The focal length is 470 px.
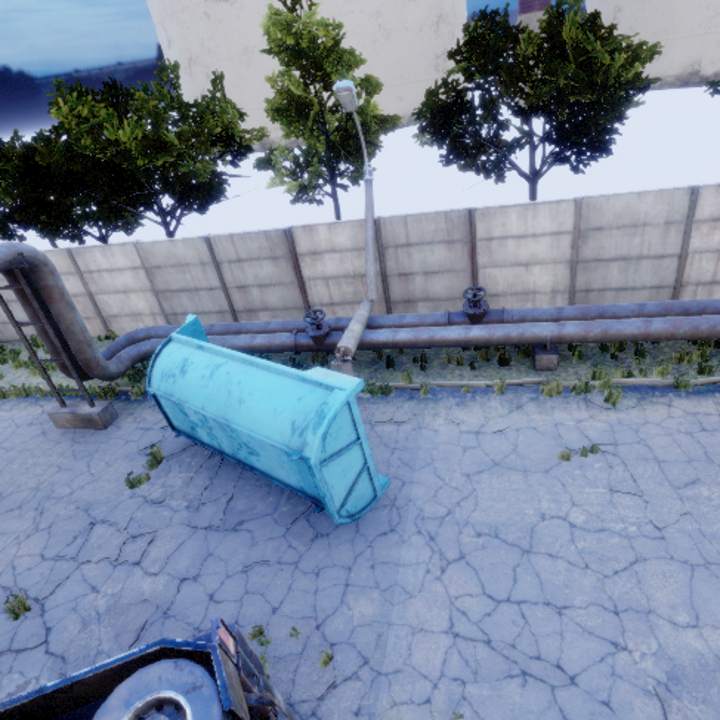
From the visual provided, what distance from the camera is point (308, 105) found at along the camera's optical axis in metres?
18.9

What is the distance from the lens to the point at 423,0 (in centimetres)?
6984

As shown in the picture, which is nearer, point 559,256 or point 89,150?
point 559,256

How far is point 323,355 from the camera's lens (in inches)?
607

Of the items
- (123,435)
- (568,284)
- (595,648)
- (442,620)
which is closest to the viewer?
(595,648)

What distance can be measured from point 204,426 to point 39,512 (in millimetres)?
4531

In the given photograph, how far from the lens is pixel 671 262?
13.3 meters

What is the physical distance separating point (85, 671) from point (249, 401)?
5.12m

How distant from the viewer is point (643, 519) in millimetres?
8285

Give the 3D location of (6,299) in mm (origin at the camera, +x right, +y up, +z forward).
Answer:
(-14288, 2450, 19691)

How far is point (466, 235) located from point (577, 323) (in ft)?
14.1

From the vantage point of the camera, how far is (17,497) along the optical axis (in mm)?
11806

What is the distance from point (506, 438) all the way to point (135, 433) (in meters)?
9.91

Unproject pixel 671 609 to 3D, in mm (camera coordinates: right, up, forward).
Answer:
(4677, -3741, 6925)

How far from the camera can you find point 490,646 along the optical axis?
6.95 metres

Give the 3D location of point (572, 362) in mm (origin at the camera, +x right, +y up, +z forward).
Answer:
(5845, -87, 12751)

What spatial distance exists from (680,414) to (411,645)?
25.6 ft

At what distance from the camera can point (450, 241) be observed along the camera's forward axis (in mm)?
14424

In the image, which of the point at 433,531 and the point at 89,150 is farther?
the point at 89,150

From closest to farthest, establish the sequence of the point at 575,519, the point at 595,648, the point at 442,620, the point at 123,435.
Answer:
the point at 595,648
the point at 442,620
the point at 575,519
the point at 123,435

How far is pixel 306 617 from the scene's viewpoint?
7.76m

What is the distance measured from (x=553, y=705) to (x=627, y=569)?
8.40 ft

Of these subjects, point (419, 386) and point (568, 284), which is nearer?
point (419, 386)
